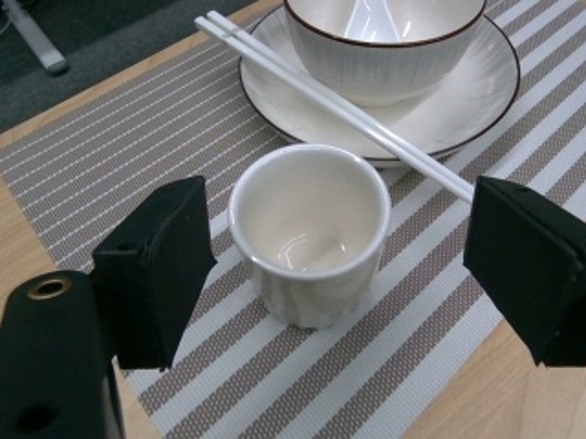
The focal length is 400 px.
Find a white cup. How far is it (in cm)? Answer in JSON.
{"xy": [310, 227], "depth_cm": 22.2}
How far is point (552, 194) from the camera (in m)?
0.236
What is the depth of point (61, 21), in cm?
160.3
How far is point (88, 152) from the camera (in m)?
0.269
